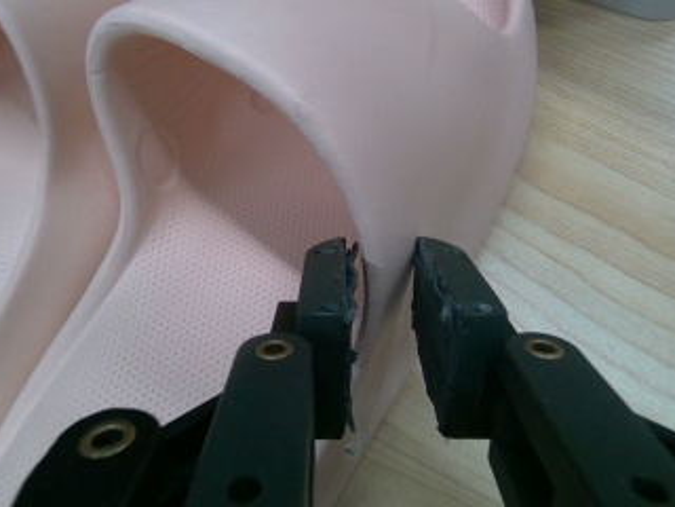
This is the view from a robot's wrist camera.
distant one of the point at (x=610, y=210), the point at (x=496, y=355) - the point at (x=610, y=210)
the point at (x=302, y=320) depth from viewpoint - 7.4 centimetres
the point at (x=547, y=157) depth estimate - 15.6 centimetres
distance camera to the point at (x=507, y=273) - 14.4 centimetres
